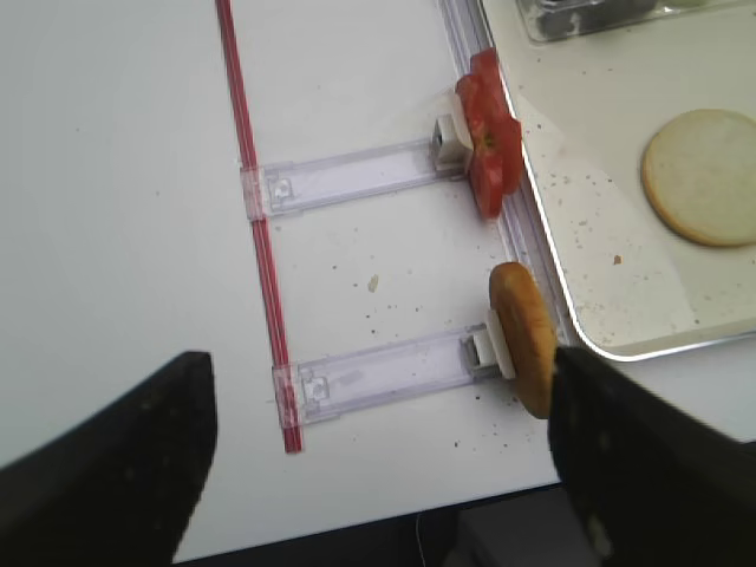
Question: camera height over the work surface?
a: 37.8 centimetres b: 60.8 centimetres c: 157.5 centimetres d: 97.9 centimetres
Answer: a

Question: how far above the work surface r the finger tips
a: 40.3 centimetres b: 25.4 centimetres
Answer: b

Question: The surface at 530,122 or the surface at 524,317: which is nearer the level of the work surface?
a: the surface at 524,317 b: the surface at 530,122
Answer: b

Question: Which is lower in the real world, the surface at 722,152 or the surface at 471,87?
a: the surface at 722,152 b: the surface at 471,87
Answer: a

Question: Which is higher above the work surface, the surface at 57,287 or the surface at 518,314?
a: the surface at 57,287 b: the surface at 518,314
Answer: b

